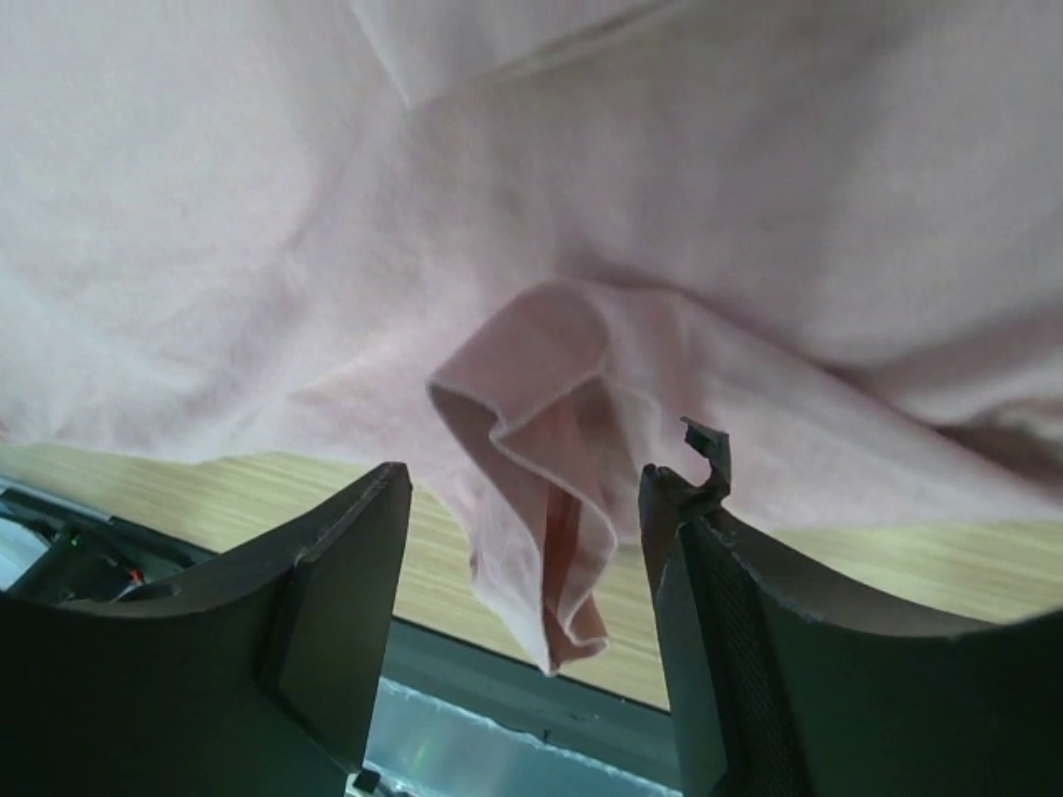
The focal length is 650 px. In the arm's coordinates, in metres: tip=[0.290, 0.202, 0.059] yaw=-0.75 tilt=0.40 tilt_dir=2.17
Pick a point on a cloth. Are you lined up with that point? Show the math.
Cloth: pixel (748, 195)
Spot straight below the gripper: (533, 455)
Gap right in the image ≈ 0.031 m
Gap up in the image ≈ 0.056 m
Image right, in the arm's axes = (cos(yaw), sin(yaw)) = (cos(-0.75), sin(-0.75)) = (0.732, -0.682)
Image up, in the arm's axes = (-sin(yaw), cos(yaw)) = (0.682, 0.732)
Move = gap right · image right + gap up · image up = 0.031 · (0.732, -0.682) + 0.056 · (0.682, 0.732) = (0.061, 0.020) m
Goal = tip + move = (0.290, 0.202) + (0.061, 0.020) = (0.351, 0.222) m
Distance to move = √(0.061² + 0.020²) = 0.064 m
Lined up (within 0.02 m)? 0.064 ≥ 0.02, so no
